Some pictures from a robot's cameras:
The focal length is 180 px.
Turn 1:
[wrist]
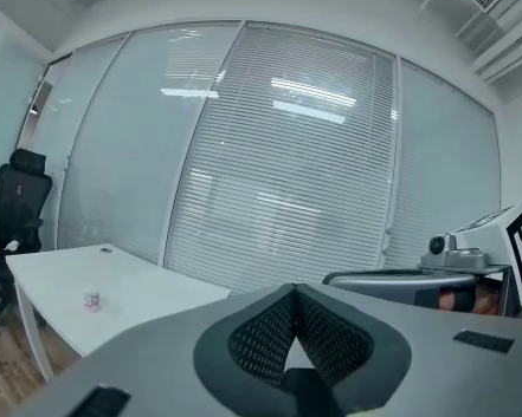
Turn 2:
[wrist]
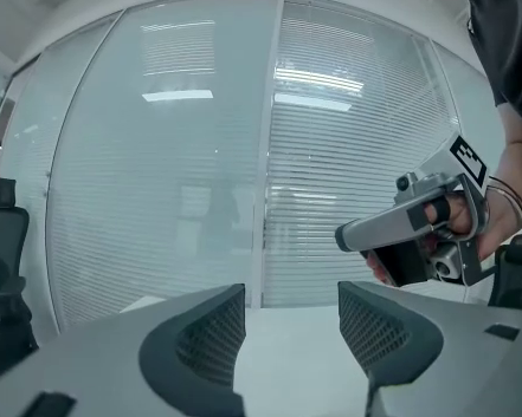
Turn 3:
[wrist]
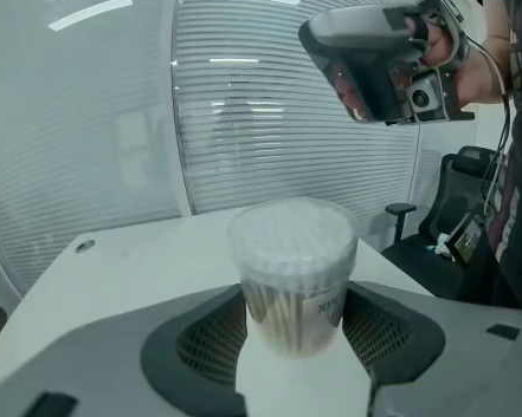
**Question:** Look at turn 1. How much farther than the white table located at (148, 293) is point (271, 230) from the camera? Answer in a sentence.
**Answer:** The camera's distance to point (271, 230) is greater than its distance to the white table located at (148, 293) by 21.0 cm.

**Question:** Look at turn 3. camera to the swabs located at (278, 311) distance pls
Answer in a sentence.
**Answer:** The swabs located at (278, 311) are at a depth of 6.5 cm.

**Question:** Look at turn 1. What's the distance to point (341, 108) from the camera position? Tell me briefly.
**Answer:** Point (341, 108) is at a depth of 79.4 cm.

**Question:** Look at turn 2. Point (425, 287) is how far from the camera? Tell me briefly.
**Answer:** The depth of point (425, 287) is 54.5 cm.

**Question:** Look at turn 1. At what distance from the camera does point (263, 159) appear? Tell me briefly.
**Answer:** The z-distance from the camera to point (263, 159) is 83.7 cm.

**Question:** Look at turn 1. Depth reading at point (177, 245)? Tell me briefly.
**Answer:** From the lens, point (177, 245) is about 88.2 cm away.

